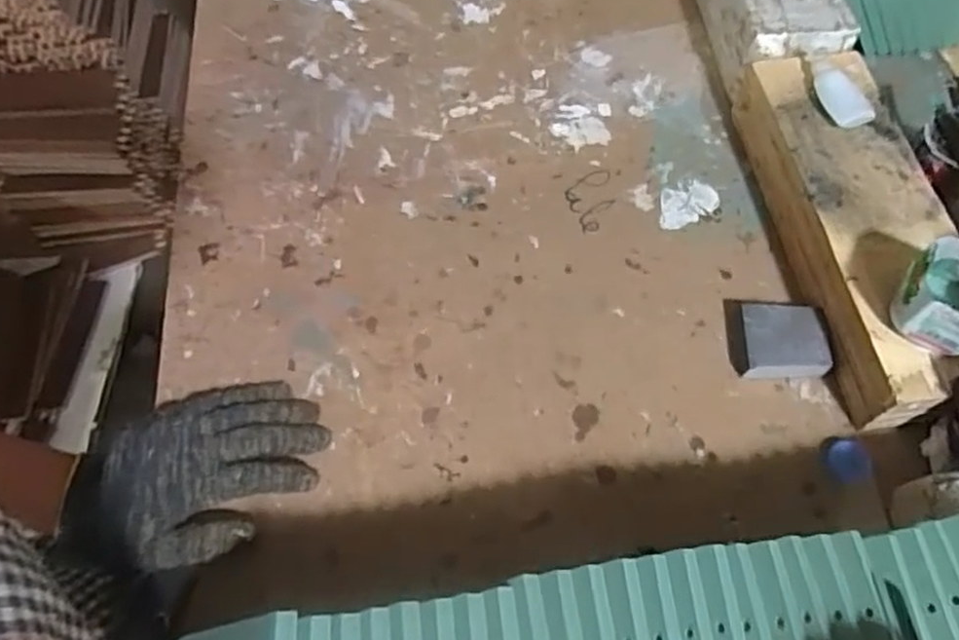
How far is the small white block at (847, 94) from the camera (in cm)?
62.4
